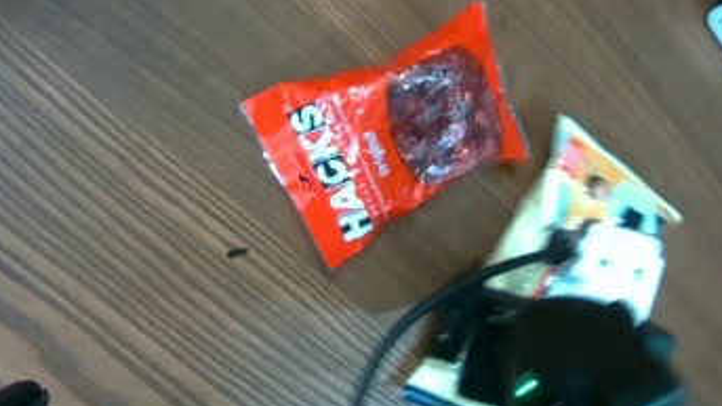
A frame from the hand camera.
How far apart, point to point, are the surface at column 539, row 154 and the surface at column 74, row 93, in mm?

311 millimetres.

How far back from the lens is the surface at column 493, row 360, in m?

0.396 metres.

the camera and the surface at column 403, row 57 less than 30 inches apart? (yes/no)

Yes.

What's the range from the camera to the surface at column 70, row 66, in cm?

36.9 centimetres.

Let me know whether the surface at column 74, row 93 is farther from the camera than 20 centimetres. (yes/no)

Yes.

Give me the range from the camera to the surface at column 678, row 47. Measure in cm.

53.8 centimetres.

